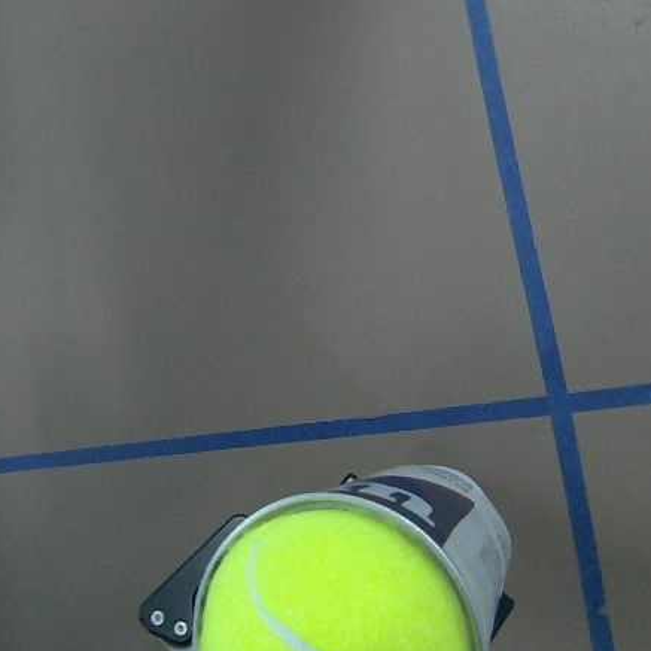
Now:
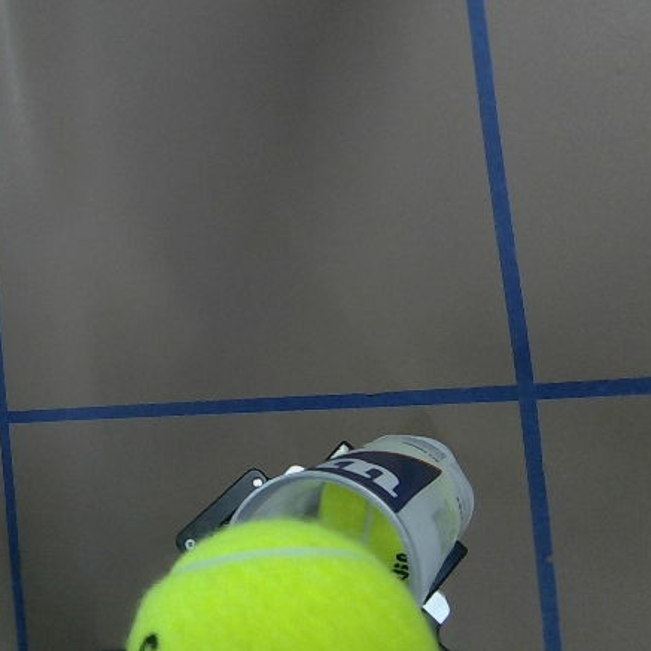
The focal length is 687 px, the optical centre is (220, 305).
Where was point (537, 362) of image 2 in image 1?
[569, 369]
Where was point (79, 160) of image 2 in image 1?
[14, 162]
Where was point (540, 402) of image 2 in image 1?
[575, 416]
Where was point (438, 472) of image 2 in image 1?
[472, 503]
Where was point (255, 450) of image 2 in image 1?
[234, 494]
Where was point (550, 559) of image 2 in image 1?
[604, 610]
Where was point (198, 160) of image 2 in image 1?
[153, 154]
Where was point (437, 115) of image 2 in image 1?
[428, 86]
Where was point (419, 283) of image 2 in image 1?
[420, 282]
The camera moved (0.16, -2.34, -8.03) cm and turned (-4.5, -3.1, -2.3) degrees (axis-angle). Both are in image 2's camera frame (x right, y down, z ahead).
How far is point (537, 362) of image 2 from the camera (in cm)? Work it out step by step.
Match in image 1: (569, 369)
Lens distortion: small
Corrected for the turn = (569, 369) rotated by (4.5, 3.1, 2.3) degrees = (613, 331)
Disparity in x = 613 - 537 = 76 px
Pixels from centre = 613 - 220 = 393 px
Depth = (focal length · move right - pixels from centre · move ahead) / disparity = (687 · 0.16 - 393 · (-8.03)) / 76 = (109.92 - (-3155.79)) / 76 = 3265.71 / 76 = 43.0 cm
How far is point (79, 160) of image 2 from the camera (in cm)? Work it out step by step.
Match in image 1: (14, 162)
Lens distortion: small
Corrected for the turn = (14, 162) rotated by (4.5, 3.1, 2.3) degrees = (57, 100)
Disparity in y = 100 - 160 = -60 px
Pixels from centre = 100 - 305 = -205 px
Depth = (focal length · move down - pixels from centre · move ahead) / disparity = (687 · (-2.34) - (-205) · (-8.03)) / (-60) = (-1607.58 - 1646.15) / (-60) = -3253.73 / (-60) = 54.2 cm
